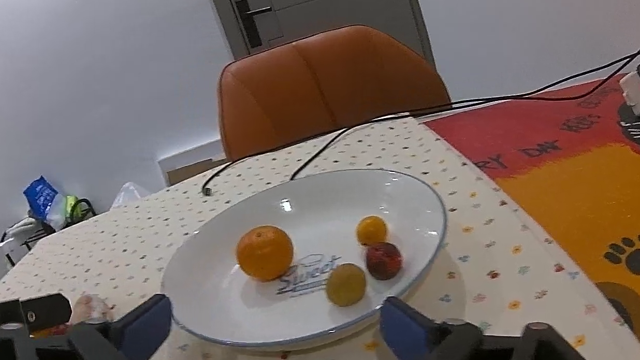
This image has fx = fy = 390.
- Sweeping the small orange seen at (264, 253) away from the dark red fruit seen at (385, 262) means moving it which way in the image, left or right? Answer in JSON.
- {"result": "left"}
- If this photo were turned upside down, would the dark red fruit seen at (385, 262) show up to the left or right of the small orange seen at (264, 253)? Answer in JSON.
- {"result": "left"}
